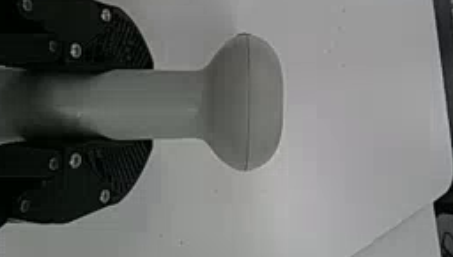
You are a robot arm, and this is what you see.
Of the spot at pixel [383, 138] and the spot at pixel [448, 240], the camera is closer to the spot at pixel [383, 138].
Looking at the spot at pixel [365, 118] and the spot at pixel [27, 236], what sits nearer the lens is the spot at pixel [27, 236].
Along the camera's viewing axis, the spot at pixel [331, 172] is 37.3 centimetres out.
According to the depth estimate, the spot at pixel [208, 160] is 30.0 centimetres from the camera.
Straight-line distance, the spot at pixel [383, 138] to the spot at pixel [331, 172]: 9.2 centimetres.
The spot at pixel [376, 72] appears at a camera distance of 41.3 centimetres.
